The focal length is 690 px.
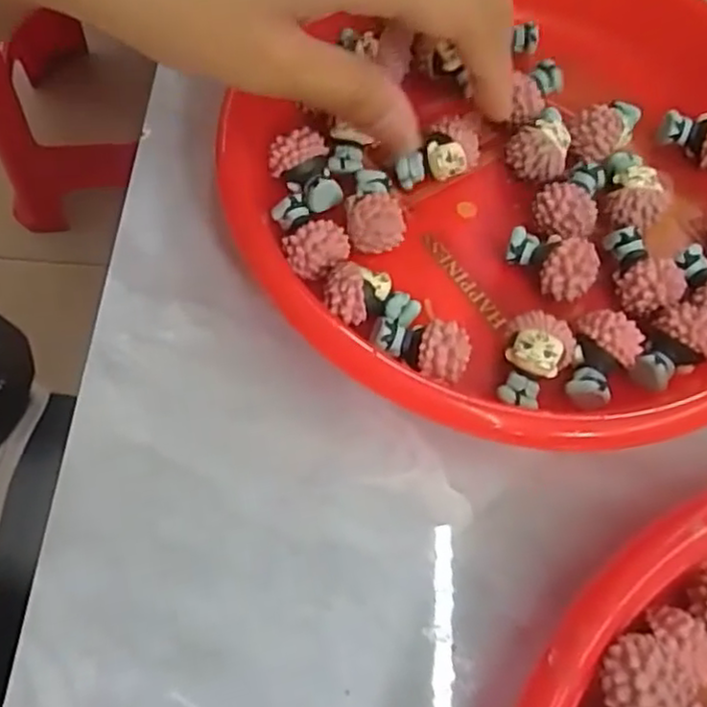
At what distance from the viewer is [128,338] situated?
0.22m

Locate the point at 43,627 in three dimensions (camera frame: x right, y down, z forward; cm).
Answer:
(-8.1, 7.1, 18.3)

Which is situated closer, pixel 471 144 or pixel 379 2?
pixel 379 2

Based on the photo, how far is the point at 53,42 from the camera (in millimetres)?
1293

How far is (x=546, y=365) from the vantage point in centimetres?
20.0

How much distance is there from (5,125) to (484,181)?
1.02 metres

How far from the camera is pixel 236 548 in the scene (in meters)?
0.20

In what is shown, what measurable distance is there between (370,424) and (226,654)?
7.4 centimetres

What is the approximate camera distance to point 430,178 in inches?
9.39

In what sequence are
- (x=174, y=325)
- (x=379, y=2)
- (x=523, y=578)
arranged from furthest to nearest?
1. (x=174, y=325)
2. (x=523, y=578)
3. (x=379, y=2)

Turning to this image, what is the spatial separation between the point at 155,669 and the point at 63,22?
1.41 metres

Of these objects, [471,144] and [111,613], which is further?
[471,144]

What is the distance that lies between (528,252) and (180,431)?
0.12 meters

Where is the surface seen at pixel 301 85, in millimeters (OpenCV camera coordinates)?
(-14, -75, 188)

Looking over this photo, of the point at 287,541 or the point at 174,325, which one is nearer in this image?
the point at 287,541

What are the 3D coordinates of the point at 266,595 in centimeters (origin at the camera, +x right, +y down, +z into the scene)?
(-2.4, 6.6, 19.2)

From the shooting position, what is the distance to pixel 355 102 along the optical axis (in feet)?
0.65

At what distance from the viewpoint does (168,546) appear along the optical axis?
7.62 inches

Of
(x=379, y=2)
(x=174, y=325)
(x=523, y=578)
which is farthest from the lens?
(x=174, y=325)

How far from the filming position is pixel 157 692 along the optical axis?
18.1 cm

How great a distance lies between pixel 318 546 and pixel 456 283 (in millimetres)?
93

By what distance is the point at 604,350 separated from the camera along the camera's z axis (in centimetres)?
20.4
